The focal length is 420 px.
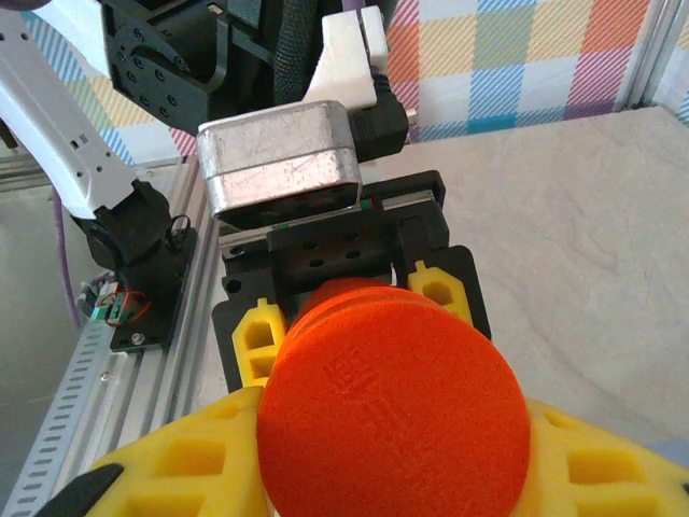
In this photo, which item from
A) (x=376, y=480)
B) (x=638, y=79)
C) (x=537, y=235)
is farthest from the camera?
(x=638, y=79)

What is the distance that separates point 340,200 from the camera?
134mm

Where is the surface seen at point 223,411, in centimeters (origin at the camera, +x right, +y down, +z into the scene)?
(-2.2, 2.9, 7.9)

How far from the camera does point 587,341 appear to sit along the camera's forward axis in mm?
413

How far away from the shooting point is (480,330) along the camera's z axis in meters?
0.156

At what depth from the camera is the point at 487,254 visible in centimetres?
50.9

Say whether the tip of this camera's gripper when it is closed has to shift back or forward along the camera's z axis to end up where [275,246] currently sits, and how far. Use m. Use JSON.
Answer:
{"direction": "forward", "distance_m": 0.076}

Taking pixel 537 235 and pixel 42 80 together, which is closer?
pixel 42 80

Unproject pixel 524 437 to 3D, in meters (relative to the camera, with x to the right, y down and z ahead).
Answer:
(0.031, 0.030, 0.070)

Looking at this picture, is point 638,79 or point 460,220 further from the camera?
point 638,79

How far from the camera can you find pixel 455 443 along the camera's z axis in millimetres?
71

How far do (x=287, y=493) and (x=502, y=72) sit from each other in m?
0.773

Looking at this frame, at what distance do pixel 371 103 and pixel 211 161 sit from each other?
0.154ft

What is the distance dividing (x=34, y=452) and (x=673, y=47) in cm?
100.1

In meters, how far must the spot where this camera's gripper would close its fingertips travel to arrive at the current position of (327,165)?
0.061

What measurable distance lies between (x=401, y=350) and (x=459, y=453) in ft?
0.065

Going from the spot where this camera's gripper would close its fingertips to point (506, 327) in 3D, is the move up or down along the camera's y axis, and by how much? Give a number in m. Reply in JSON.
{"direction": "down", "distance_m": 0.035}

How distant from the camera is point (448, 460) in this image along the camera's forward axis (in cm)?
7.1

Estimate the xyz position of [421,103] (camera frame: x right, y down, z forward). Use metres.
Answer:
(0.141, -0.268, 0.725)

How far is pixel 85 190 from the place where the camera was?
40.2cm

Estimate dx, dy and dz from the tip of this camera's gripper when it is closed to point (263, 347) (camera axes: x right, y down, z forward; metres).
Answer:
(-0.030, -0.003, 0.063)

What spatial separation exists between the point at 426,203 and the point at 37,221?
740 mm

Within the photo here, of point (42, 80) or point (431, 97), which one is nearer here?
point (42, 80)

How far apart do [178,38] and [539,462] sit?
0.205m

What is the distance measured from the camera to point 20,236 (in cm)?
66.2

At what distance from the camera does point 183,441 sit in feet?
0.226

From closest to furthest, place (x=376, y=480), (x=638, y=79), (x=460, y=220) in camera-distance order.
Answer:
(x=376, y=480)
(x=460, y=220)
(x=638, y=79)
